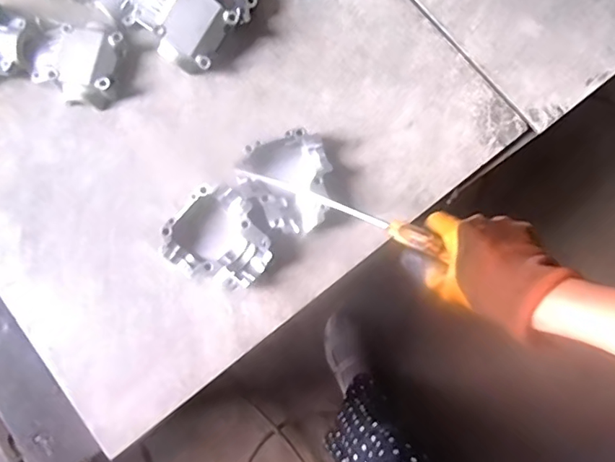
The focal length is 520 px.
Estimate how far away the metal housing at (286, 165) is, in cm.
77.6
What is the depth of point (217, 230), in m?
0.731
